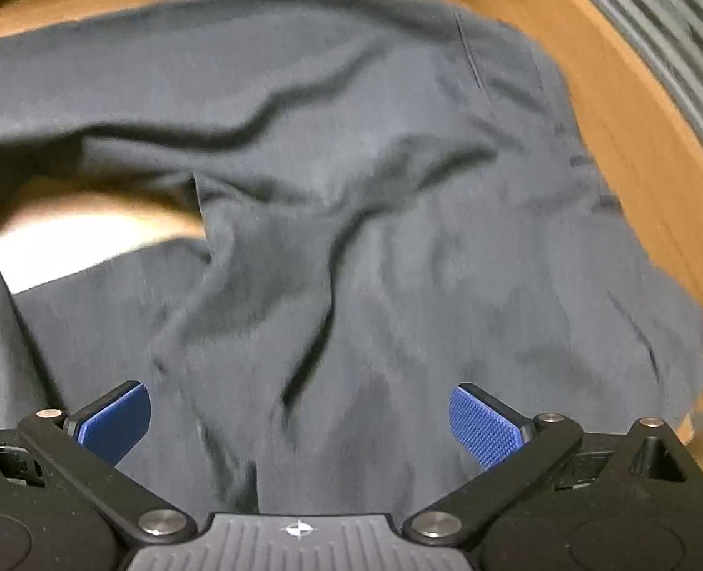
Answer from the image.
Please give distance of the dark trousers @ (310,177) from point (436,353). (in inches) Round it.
5 inches
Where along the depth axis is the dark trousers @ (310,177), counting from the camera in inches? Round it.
11 inches
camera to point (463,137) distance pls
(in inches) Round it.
13 inches
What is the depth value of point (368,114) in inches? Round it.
12 inches
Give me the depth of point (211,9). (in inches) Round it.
12 inches
